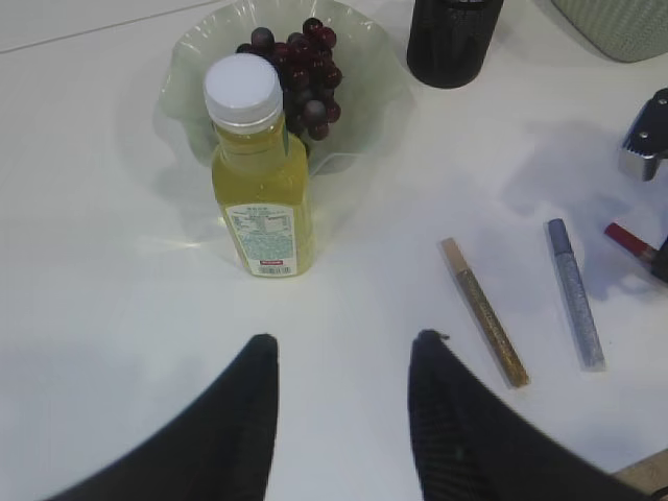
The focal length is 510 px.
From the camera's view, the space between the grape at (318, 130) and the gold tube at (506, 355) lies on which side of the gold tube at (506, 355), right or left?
Left
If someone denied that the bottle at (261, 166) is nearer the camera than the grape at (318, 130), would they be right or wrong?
Wrong
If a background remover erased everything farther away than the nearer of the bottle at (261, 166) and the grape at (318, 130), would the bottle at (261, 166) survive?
Yes
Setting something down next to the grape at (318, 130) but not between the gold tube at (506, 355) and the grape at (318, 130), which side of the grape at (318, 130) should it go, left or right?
Left
